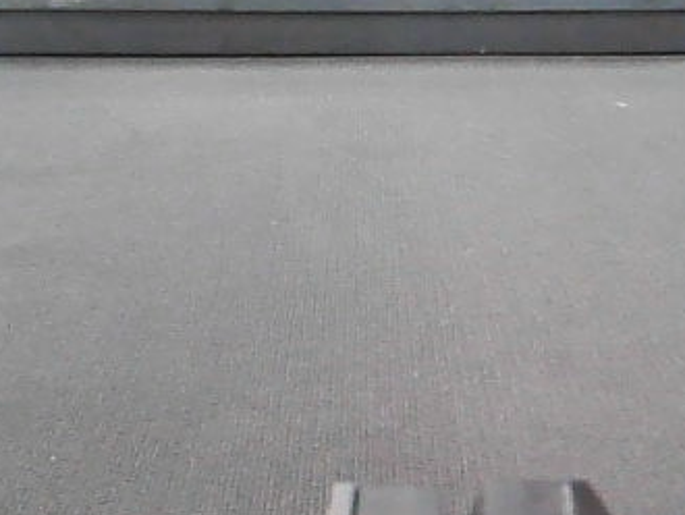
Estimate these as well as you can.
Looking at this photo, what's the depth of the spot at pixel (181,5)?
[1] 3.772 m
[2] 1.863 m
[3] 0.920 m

3

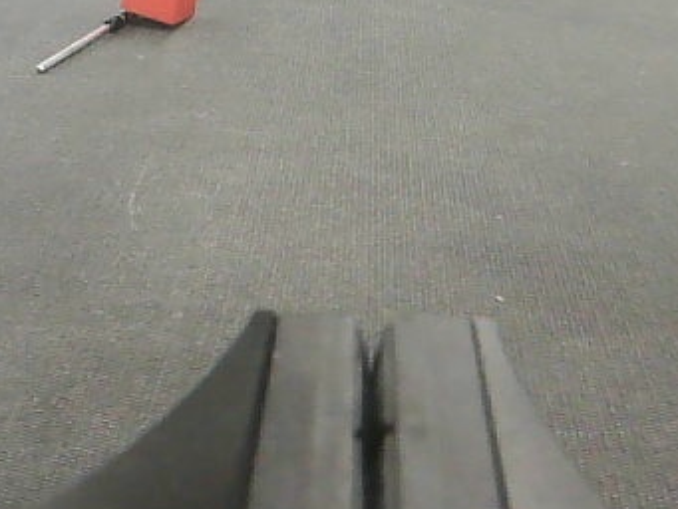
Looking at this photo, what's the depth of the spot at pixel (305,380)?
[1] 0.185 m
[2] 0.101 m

2

